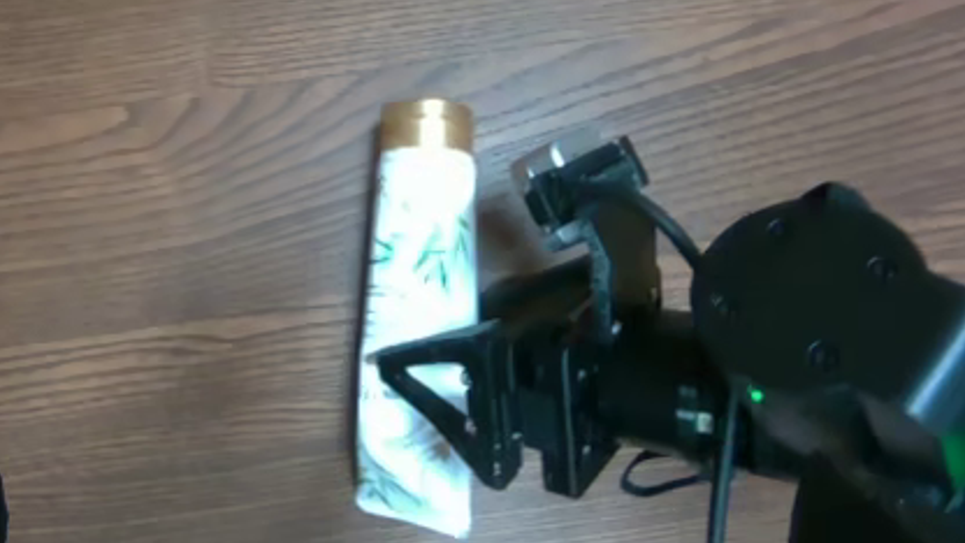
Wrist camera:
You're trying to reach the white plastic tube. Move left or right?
The answer is right.
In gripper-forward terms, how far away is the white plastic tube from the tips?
Still 245 millimeters.
